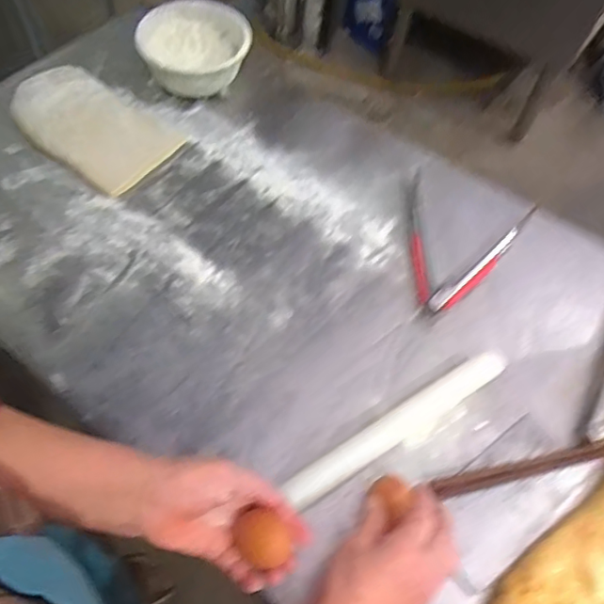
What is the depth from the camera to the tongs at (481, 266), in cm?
66.2
